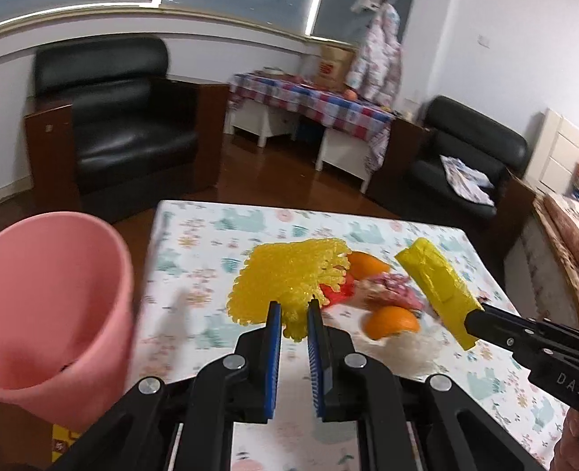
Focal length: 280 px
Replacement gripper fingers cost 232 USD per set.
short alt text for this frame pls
Robot grippers over a cluttered table
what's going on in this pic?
Black gripper fingers reach over a table with a floral cover, with a crumpled yellow item at their tips, a pink tub to the left and another black gripper at the right edge.
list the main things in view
grippers, pink tub, crumpled yellow item, yellow tube-like object, orange round items, clear plastic bag, table, armchairs
I'd like the distance from the camera to the floral cloth at [297, 451].
~15.5 centimetres
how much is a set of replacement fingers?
232 USD
How much distance separates the camera from the checked cloth at [315, 104]?
~164.3 centimetres
